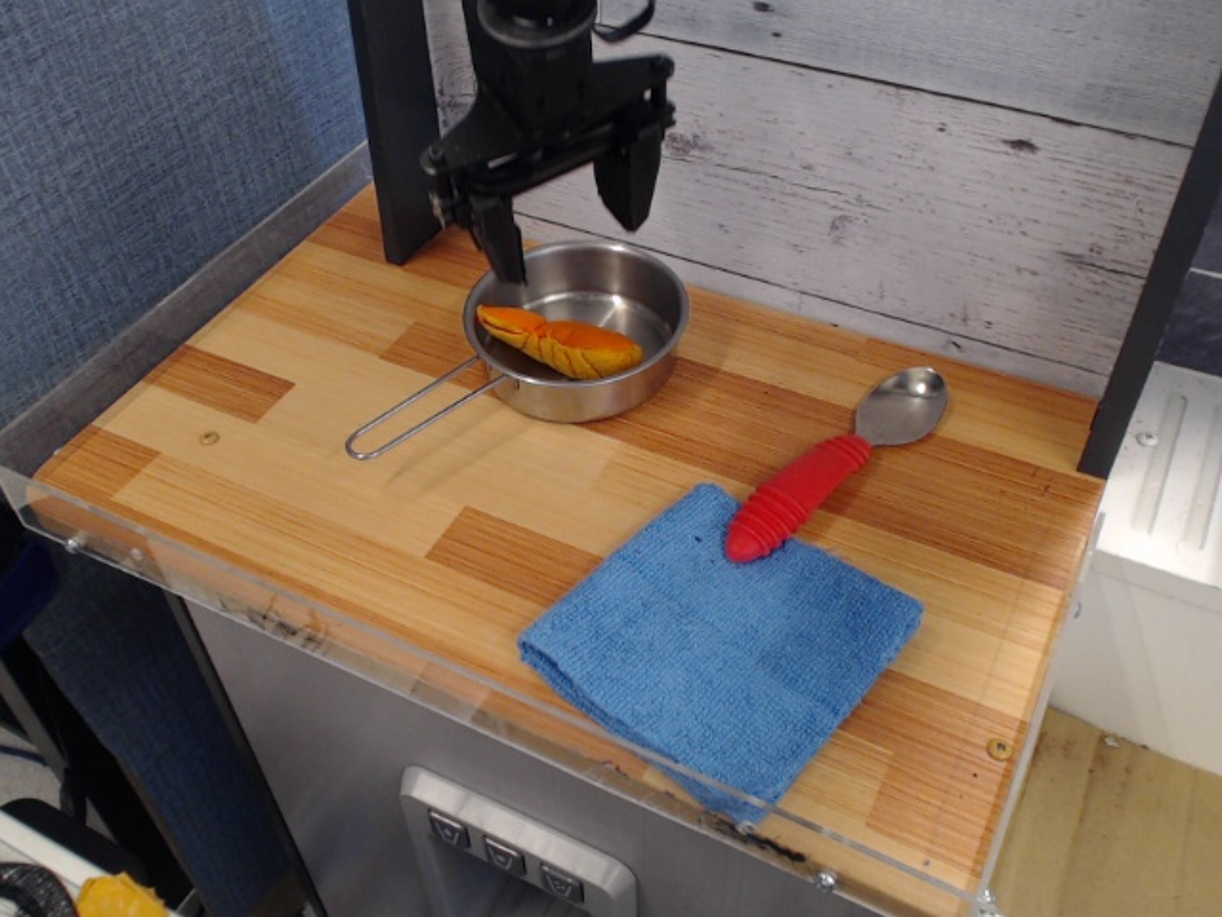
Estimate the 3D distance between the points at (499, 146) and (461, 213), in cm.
3.0
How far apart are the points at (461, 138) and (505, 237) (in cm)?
4.1
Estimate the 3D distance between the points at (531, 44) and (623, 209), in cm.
11.0
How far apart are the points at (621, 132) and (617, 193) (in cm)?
3.6
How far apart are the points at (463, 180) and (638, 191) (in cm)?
7.5
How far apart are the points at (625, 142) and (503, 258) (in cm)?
6.4
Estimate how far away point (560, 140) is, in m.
0.418
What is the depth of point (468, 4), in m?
0.404
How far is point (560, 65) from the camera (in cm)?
39.5
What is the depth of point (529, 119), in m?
0.407
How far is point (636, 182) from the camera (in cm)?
45.5
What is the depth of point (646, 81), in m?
0.431
